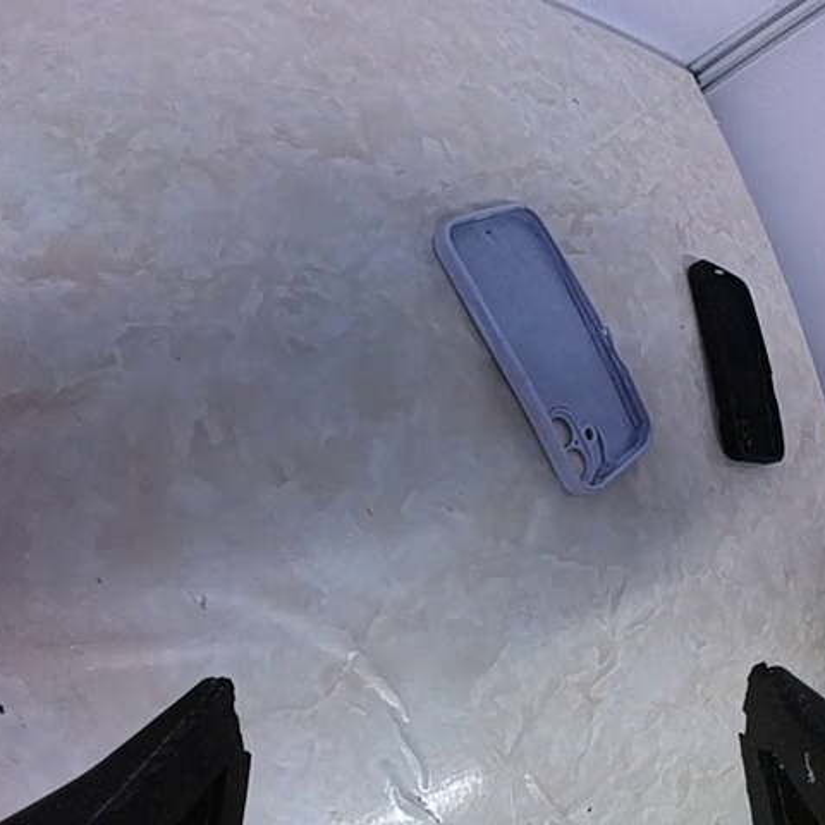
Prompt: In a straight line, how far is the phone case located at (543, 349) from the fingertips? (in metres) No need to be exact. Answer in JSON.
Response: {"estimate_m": 0.23}

